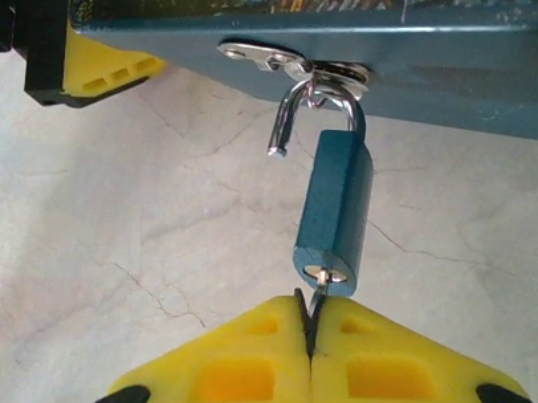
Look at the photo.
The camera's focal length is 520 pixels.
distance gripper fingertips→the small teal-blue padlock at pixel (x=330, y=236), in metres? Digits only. 0.018
